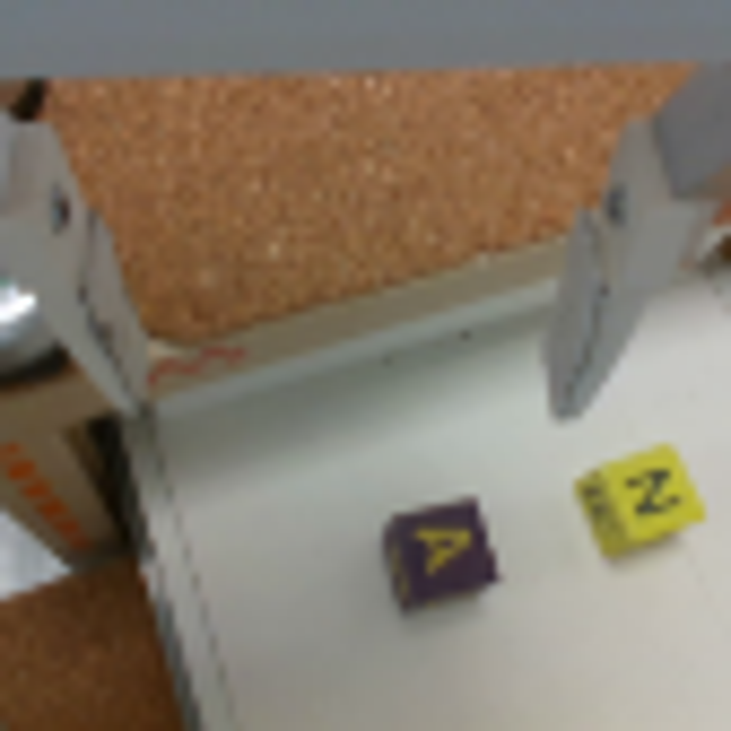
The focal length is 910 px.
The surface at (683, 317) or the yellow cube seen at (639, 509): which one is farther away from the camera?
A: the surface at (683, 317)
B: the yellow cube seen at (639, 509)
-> A
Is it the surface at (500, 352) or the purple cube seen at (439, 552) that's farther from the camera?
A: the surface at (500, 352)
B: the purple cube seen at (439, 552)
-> A
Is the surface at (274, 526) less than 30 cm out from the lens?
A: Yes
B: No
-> B
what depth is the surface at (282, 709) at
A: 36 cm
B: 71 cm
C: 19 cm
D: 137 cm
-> A
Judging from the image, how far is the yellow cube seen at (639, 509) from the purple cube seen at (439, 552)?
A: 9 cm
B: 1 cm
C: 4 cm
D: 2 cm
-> A
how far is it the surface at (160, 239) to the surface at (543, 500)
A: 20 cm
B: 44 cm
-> A
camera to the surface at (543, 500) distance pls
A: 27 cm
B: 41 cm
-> B
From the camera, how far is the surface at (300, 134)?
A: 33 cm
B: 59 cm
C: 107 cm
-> A
